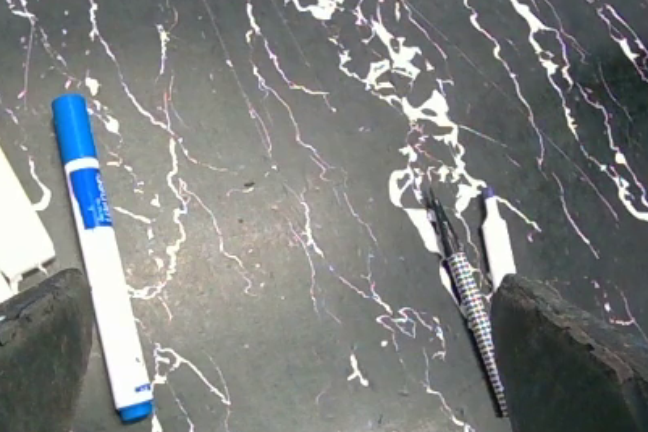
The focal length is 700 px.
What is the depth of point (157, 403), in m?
0.299
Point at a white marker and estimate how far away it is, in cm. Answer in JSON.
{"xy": [120, 343], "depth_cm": 28.9}
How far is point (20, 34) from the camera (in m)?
0.329
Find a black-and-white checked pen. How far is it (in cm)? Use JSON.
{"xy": [458, 266], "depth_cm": 35.5}
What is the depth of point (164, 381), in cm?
30.3
